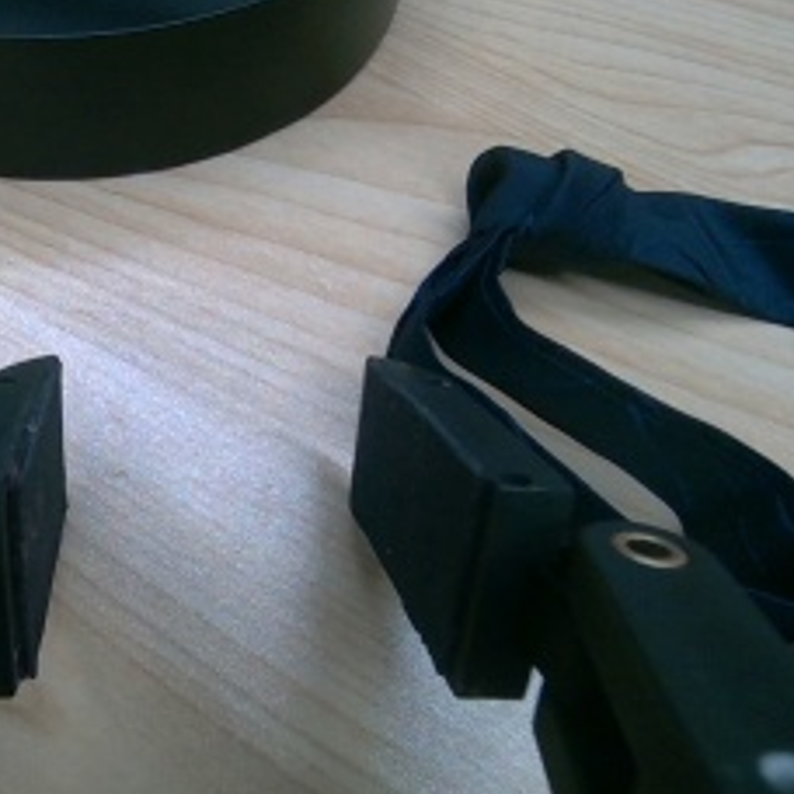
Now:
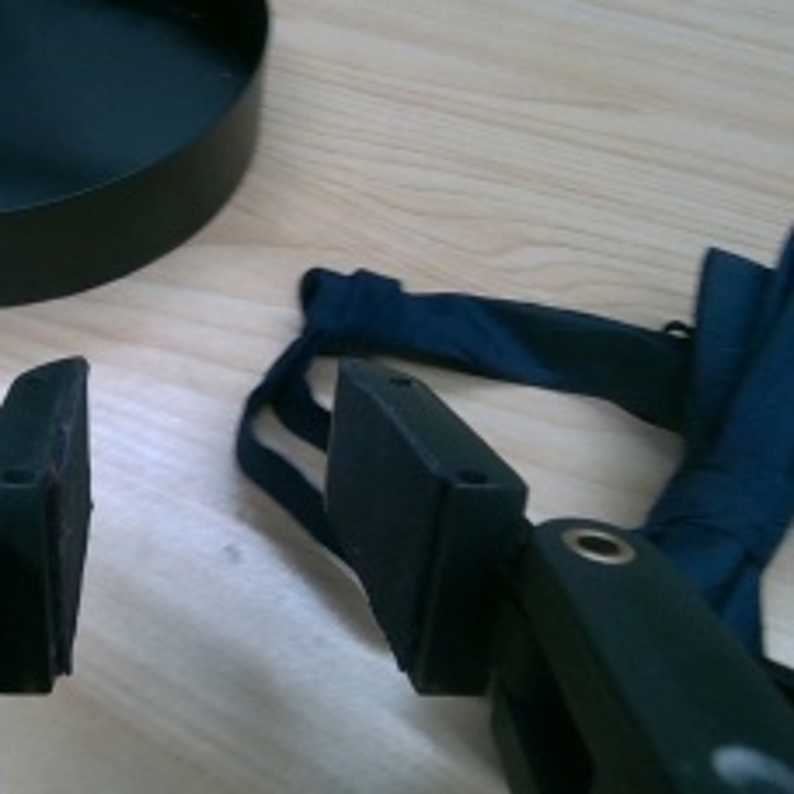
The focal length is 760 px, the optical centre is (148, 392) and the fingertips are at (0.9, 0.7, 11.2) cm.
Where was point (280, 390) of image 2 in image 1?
[444, 309]
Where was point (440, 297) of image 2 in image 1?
[670, 197]
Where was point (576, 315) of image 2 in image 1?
out of view
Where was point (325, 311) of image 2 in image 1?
[516, 203]
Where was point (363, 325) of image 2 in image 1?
[569, 225]
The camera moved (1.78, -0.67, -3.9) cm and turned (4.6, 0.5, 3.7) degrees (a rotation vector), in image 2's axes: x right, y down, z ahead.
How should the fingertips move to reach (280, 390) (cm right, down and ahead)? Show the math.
Same point in image 1: (444, 309)
Lens distortion: small
Without the rotation = (444, 309) rotated by (-4.6, -0.5, -3.7) degrees = (431, 352)
Disparity in x = 431 - 280 = 151 px
Pixels from centre = 431 - 148 = 283 px
Depth = (focal length * move right - pixels from centre * move ahead) / disparity = (760 * 1.78 - 283 * (-3.9)) / 151 = (1352.8 - (-1103.7)) / 151 = 2456.5 / 151 = 16.3 cm
Right of the camera = (x - centre x) * depth / focal length = (280 - 148) * 16.3 / 760 = 2.8 cm
Down from the camera = (y - centre y) * depth / focal length = (390 - 392) * 16.3 / 760 = 0.0 cm
From the fingertips = (right, down, depth) - fingertips = (2.8, 0.0, 16.3) - (0.9, 0.7, 11.2) = (1.9, -0.7, 5.1) cm
Is that point where the fingertips would close? no
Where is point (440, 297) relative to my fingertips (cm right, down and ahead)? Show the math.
Same point in image 1: (670, 197)
Lens distortion: small
Without the rotation = (670, 197) rotated by (-4.6, -0.5, -3.7) degrees = (639, 230)
Disparity in x = 639 - 440 = 199 px
Pixels from centre = 639 - 148 = 491 px
Depth = (focal length * move right - pixels from centre * move ahead) / disparity = (760 * 1.78 - 491 * (-3.9)) / 199 = (1352.8 - (-1914.9)) / 199 = 3267.7 / 199 = 16.4 cm
Right of the camera = (x - centre x) * depth / focal length = (440 - 148) * 16.4 / 760 = 6.3 cm
Down from the camera = (y - centre y) * depth / focal length = (297 - 392) * 16.4 / 760 = -2.0 cm
From the fingertips = (right, down, depth) - fingertips = (6.3, -2.0, 16.4) - (0.9, 0.7, 11.2) = (5.4, -2.7, 5.2) cm
Is that point where the fingertips would close? no
